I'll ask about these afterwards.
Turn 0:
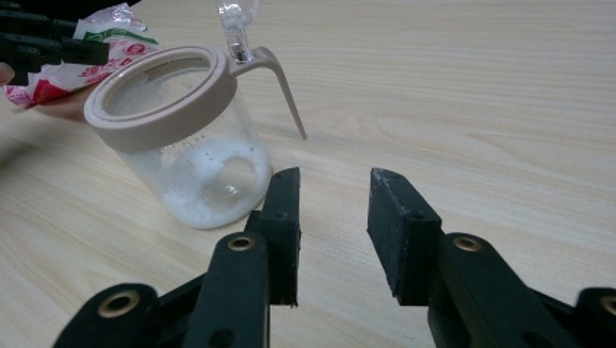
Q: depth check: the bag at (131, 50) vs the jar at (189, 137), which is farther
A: the bag
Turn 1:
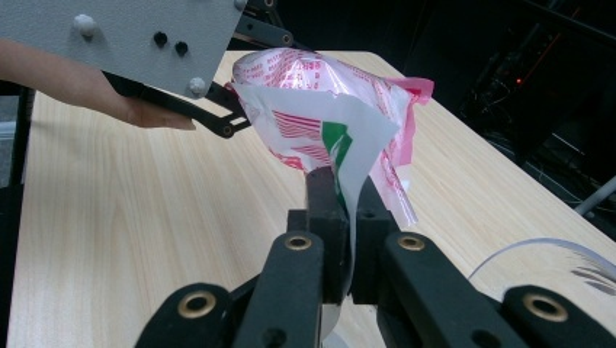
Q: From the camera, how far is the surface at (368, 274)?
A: 8.1 centimetres
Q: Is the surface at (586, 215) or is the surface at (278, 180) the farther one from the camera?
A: the surface at (586, 215)
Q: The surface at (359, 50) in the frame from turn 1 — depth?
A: 155.8 centimetres
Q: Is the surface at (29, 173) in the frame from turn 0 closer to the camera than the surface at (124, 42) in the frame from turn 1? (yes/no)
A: no
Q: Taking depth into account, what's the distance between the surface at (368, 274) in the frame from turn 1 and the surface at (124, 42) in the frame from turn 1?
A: 10.2 centimetres
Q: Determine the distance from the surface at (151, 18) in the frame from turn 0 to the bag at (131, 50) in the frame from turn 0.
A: 23.7 centimetres
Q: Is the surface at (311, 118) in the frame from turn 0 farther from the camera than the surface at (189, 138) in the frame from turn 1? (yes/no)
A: no
